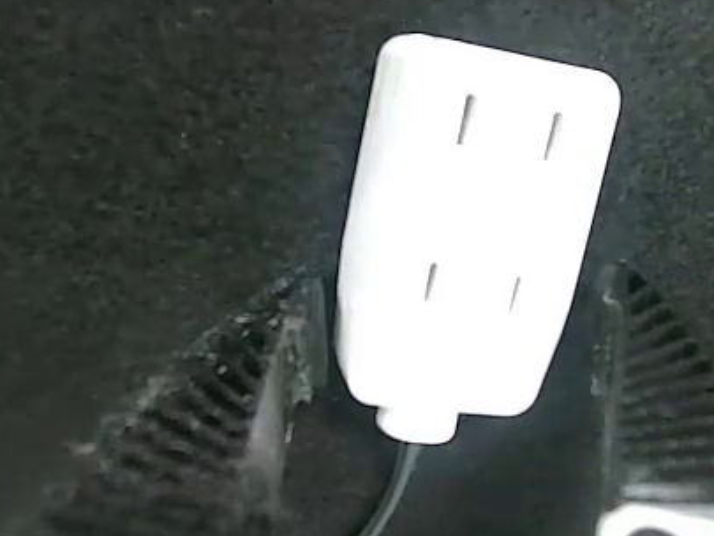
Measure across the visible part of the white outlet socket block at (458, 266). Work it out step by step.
Actual span ≈ 5.5 cm
Opposite edges: (421, 443), (505, 52)
Span in pixels = √((505 − 421)² + (443 − 52)²) = 400 px
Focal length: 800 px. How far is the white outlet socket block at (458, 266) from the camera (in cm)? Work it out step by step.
Distance = focal length × actual span / span in pixels = 800 × 5.5 / 400 = 11.0 cm
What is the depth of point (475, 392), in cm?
10.8
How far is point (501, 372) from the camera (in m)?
0.108
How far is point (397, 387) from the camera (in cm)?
10.8
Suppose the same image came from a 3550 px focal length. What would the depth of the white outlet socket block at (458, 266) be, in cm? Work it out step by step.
Distance = focal length × actual span / span in pixels = 3550 × 5.5 / 400 = 48.8 cm
